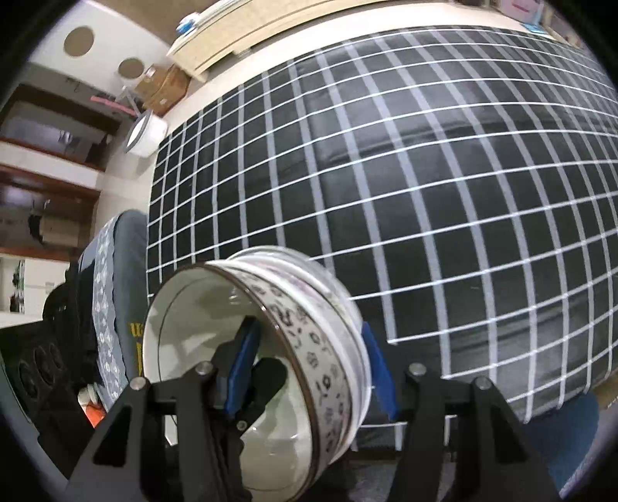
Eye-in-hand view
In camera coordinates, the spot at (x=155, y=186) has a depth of 15.2 in.
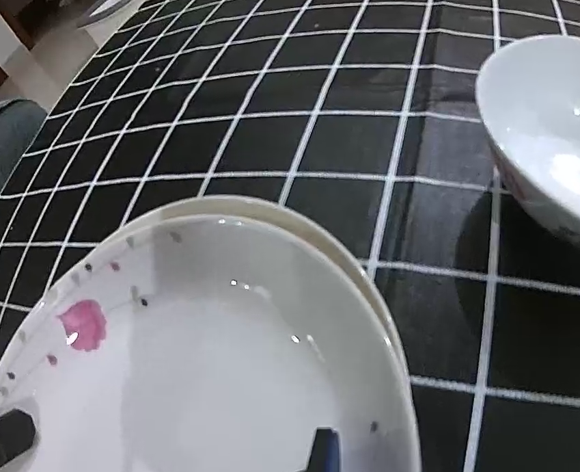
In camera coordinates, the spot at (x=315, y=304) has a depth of 5.8 in.
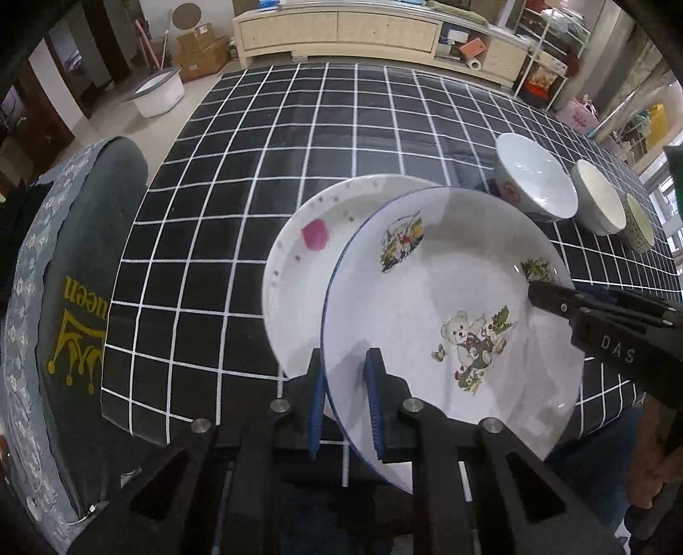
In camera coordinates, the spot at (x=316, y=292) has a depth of 7.1 in.
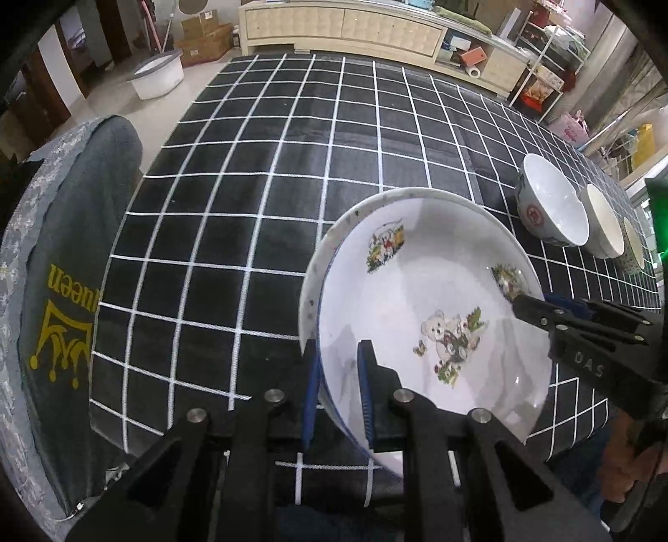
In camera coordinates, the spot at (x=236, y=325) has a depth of 6.3 in.
